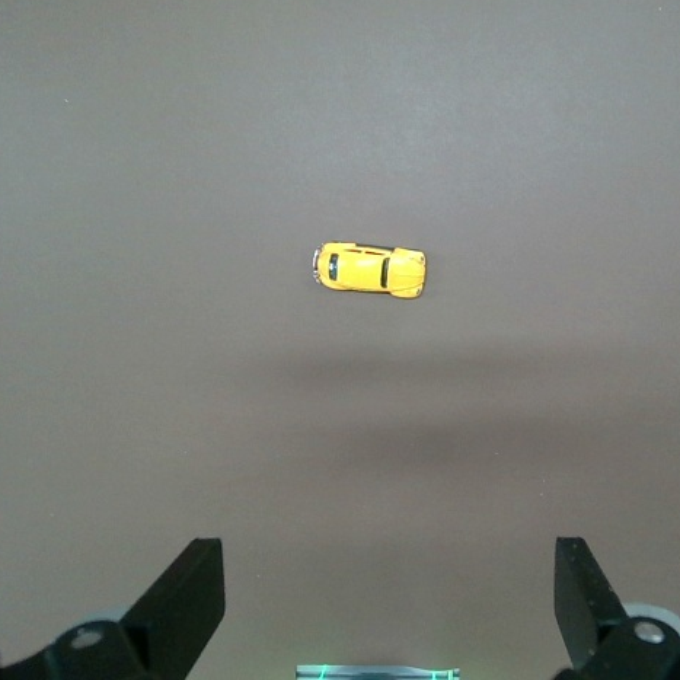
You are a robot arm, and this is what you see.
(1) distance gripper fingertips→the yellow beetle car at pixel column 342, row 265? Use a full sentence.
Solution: From the end effector fingertips to the yellow beetle car at pixel column 342, row 265 it is 15.7in.
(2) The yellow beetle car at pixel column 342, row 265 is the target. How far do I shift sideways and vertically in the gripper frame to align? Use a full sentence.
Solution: To line the gripper up with the yellow beetle car at pixel column 342, row 265 in its own frame, it should move 2.7in to the left and 3.8in up.
